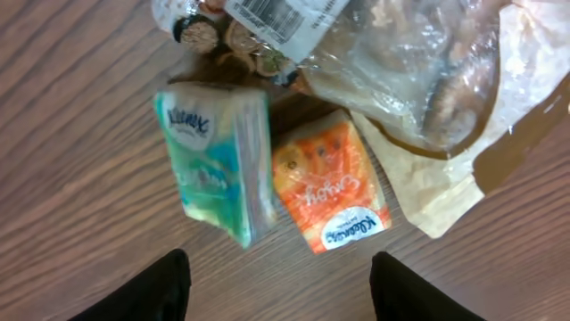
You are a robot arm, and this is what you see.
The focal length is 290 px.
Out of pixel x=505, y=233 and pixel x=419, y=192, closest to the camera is pixel x=419, y=192.
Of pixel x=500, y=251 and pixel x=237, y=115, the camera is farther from pixel x=500, y=251.
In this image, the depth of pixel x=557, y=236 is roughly 23.3 centimeters.
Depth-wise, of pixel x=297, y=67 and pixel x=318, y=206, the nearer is pixel x=297, y=67.
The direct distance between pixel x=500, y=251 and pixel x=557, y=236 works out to 4.5 centimeters.
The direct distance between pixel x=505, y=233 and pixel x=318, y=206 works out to 16.9 centimeters.
